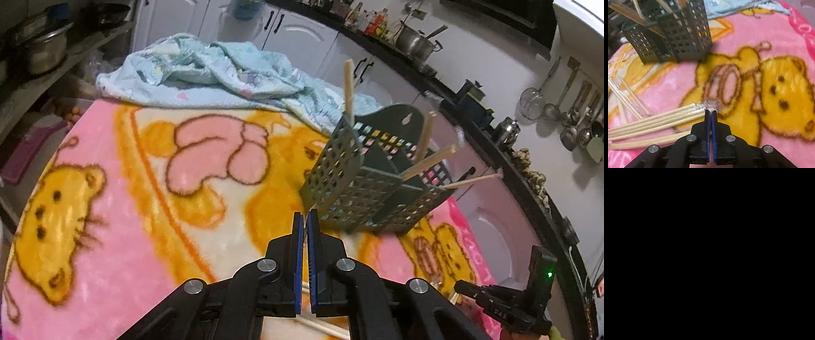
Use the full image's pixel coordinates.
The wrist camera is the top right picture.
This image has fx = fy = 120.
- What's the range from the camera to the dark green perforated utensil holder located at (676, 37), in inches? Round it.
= 8
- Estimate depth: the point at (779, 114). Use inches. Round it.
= 5
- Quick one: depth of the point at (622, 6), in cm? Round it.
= 13
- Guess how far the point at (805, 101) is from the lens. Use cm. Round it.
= 13
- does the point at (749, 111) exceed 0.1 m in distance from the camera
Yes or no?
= Yes
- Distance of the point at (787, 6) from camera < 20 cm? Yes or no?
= No
